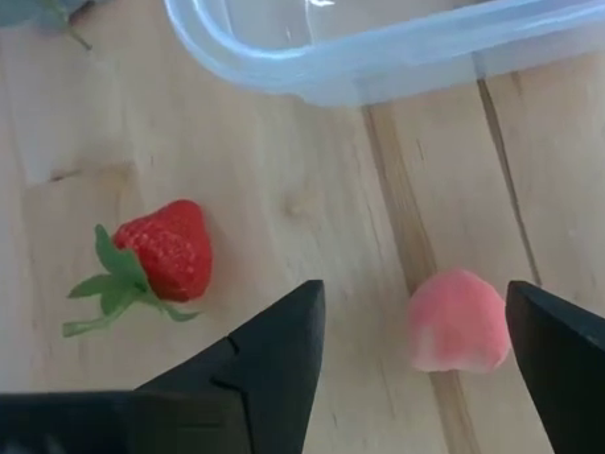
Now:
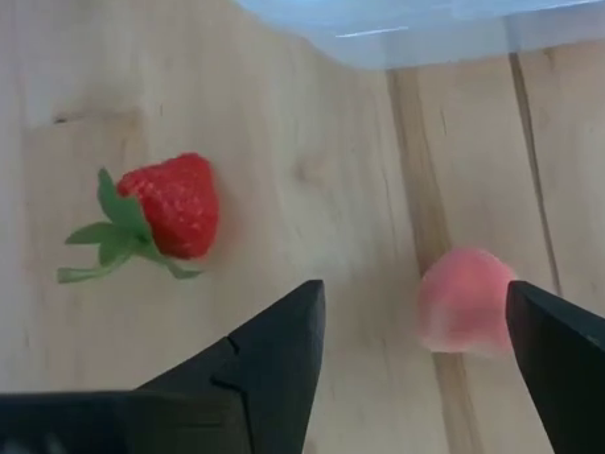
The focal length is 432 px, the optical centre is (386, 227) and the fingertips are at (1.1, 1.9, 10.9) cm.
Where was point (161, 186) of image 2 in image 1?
[155, 235]
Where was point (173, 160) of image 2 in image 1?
[165, 208]
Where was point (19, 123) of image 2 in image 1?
[17, 183]
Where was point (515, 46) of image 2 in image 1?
[482, 74]
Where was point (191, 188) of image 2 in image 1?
[183, 234]
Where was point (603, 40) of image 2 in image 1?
[564, 60]
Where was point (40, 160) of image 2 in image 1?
[39, 218]
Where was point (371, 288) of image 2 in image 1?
[363, 314]
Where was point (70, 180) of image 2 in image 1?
[69, 235]
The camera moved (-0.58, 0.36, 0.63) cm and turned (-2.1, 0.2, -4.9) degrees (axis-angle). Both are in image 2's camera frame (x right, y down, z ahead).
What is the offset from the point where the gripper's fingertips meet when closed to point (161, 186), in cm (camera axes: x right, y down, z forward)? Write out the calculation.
In image 1: (155, 235)
Lens distortion: small
With the camera's turn undone = (155, 235) rotated by (2.1, -0.2, 4.9) degrees = (154, 199)
Shift in y = 199 - 186 = 13 px
Pixels from centre = 199 - 227 = -28 px
Depth = (focal length * move down - pixels from centre * move ahead) / shift = (432 * 0.36 - (-28) * 0.63) / 13 = (155.52 - (-17.64)) / 13 = 173.16 / 13 = 13.3 cm
Right of the camera = (x - centre x) * depth / focal length = (161 - 386) * 13.3 / 432 = -6.9 cm
Down from the camera = (y - centre y) * depth / focal length = (186 - 227) * 13.3 / 432 = -1.3 cm
Offset = (right, down, depth) - fingertips = (-6.9, -1.3, 13.3) - (1.1, 1.9, 10.9) = (-8.0, -3.2, 2.4) cm
Is that point where the fingertips would close? no
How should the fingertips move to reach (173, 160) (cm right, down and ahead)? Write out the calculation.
In image 1: (165, 208)
Lens distortion: small
With the camera's turn undone = (165, 208) rotated by (2.1, -0.2, 4.9) degrees = (166, 173)
Shift in y = 173 - 160 = 13 px
Pixels from centre = 173 - 227 = -54 px
Depth = (focal length * move down - pixels from centre * move ahead) / shift = (432 * 0.36 - (-54) * 0.63) / 13 = (155.52 - (-34.02)) / 13 = 189.54 / 13 = 14.6 cm
Right of the camera = (x - centre x) * depth / focal length = (173 - 386) * 14.6 / 432 = -7.2 cm
Down from the camera = (y - centre y) * depth / focal length = (160 - 227) * 14.6 / 432 = -2.3 cm
Offset = (right, down, depth) - fingertips = (-7.2, -2.3, 14.6) - (1.1, 1.9, 10.9) = (-8.3, -4.2, 3.7) cm
Is that point where the fingertips would close? no
